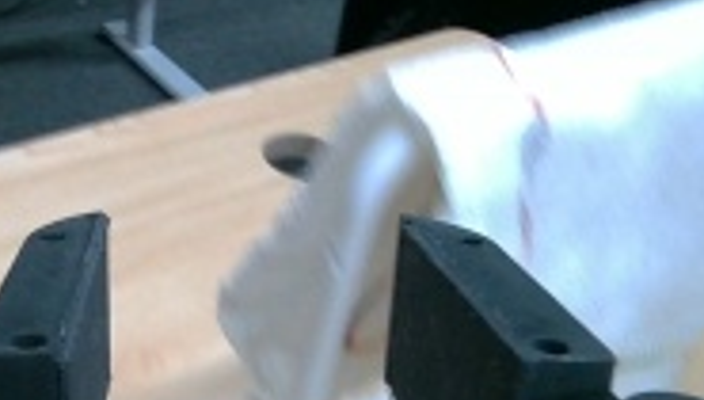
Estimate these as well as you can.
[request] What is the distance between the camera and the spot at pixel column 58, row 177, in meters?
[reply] 0.437 metres
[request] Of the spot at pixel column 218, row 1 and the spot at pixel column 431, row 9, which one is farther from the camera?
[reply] the spot at pixel column 218, row 1
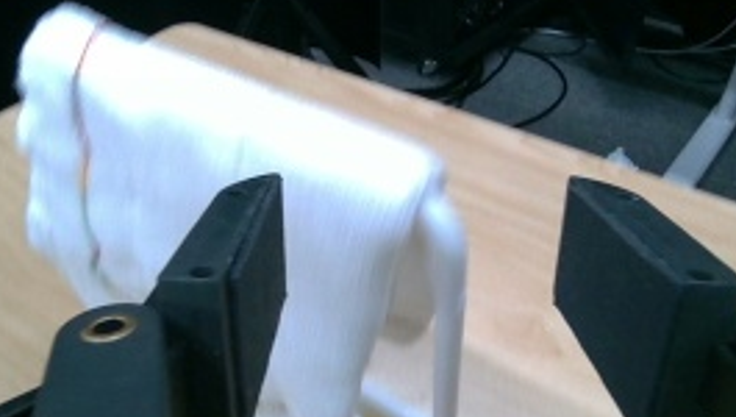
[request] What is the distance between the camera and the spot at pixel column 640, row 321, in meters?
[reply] 0.078 metres
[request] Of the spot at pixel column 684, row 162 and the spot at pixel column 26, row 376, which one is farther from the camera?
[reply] the spot at pixel column 684, row 162
